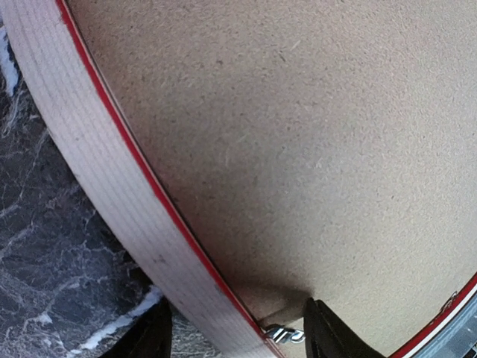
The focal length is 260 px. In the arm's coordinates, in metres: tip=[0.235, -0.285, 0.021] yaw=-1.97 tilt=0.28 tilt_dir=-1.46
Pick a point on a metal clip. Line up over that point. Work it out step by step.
Metal clip: at (282, 335)
Spot straight below the gripper: (238, 315)
Error right in the image ≈ 0.019 m
Error up in the image ≈ -0.015 m
Image right, in the arm's axes = (cos(yaw), sin(yaw)) = (cos(-1.97), sin(-1.97)) = (-0.389, -0.921)
Image up, in the arm's axes = (-sin(yaw), cos(yaw)) = (0.921, -0.389)
Move = error right × image right + error up × image up = 0.019 × (-0.389, -0.921) + (-0.015) × (0.921, -0.389) = (-0.021, -0.012) m
Goal = tip + move = (0.235, -0.285) + (-0.021, -0.012) = (0.214, -0.297) m
Length of the move = √((-0.021)² + (-0.012)²) = 0.024 m
Lined up already (within 0.02 m)? 0.024 ≥ 0.02, so no
